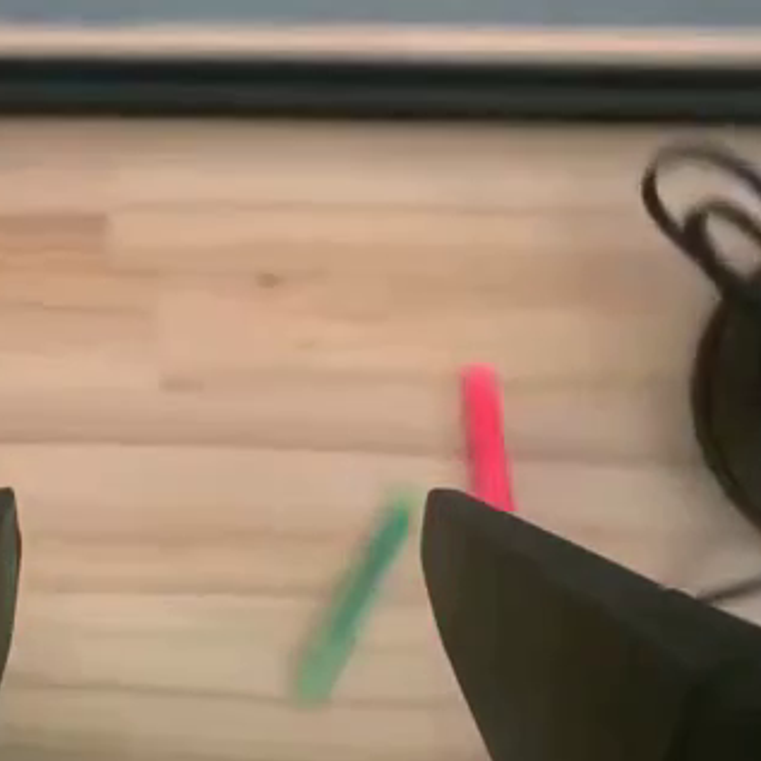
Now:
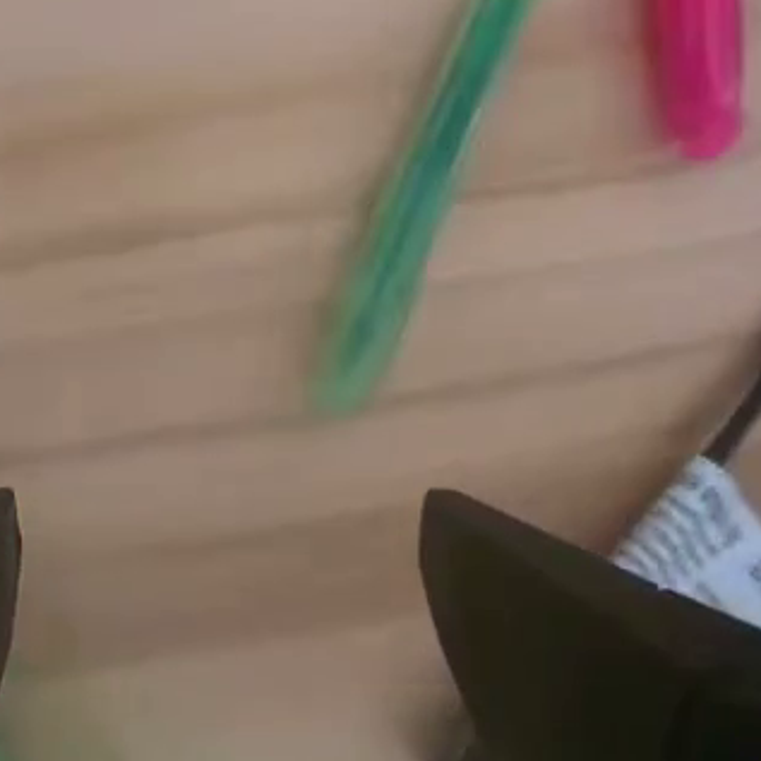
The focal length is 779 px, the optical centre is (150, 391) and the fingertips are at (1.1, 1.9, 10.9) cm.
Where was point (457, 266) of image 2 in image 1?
[378, 636]
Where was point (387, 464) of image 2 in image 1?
[340, 736]
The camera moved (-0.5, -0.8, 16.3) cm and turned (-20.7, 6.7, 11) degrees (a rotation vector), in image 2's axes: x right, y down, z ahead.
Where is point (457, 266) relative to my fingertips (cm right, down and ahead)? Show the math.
In image 1: (378, 636)
Lens distortion: small
With the camera's turn undone = (378, 636) rotated by (20.7, -6.7, -11) degrees = (289, 310)
Parallax in x = 289 − 457 = -168 px
Pixels from centre = 289 − 150 = 139 px
Depth = (focal length × move right − pixels from centre × move ahead) ÷ parallax = (779 × (-0.5) − 139 × 16.3) ÷ (-168) = (-389.5 − 2265.7) ÷ (-168) = -2655.2 ÷ (-168) = 15.8 cm
Right of the camera = (x − centre x) × depth ÷ focal length = (457 − 150) × 15.8 ÷ 779 = 6.2 cm
Down from the camera = (y − centre y) × depth ÷ focal length = (266 − 391) × 15.8 ÷ 779 = -2.5 cm
From the fingertips = (right, down, depth) − fingertips = (6.2, -2.5, 15.8) − (1.1, 1.9, 10.9) = (5.1, -4.4, 4.9) cm
If I closed now, would that point be between the fingertips? no
